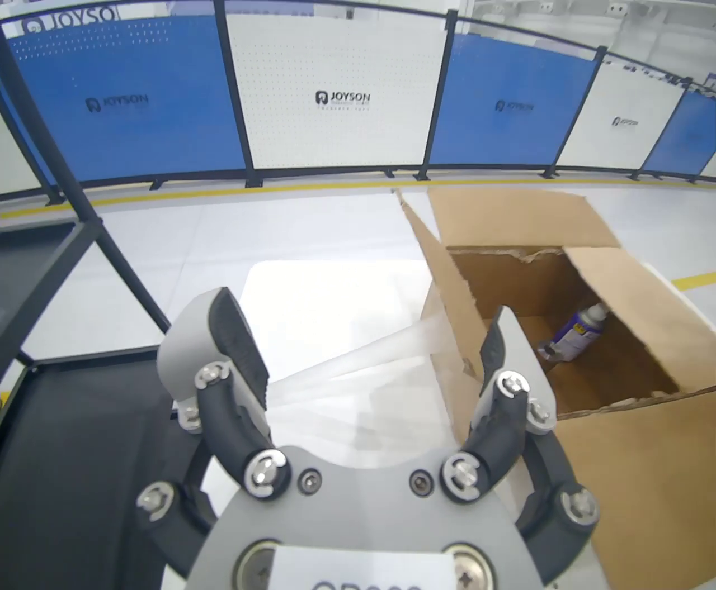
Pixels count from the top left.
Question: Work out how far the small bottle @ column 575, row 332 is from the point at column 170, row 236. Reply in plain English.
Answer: Around 2.014m, point to point.

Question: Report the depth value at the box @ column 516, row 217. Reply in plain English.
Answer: 0.398m, roughly.

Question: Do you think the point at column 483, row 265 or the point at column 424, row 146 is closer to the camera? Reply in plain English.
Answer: The point at column 483, row 265 is closer to the camera.

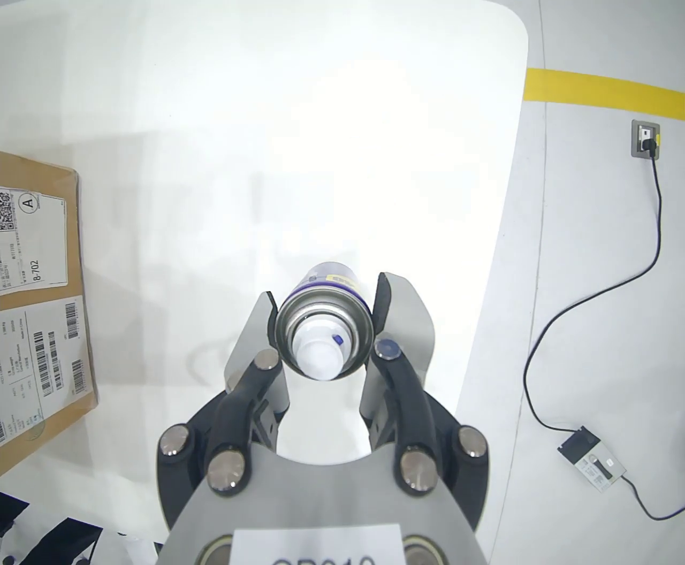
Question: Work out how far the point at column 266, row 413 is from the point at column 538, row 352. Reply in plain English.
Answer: Around 0.979m, point to point.

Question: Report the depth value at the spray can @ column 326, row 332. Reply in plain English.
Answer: 0.092m, roughly.

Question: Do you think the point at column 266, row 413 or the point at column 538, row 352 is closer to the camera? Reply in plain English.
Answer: The point at column 266, row 413 is closer to the camera.

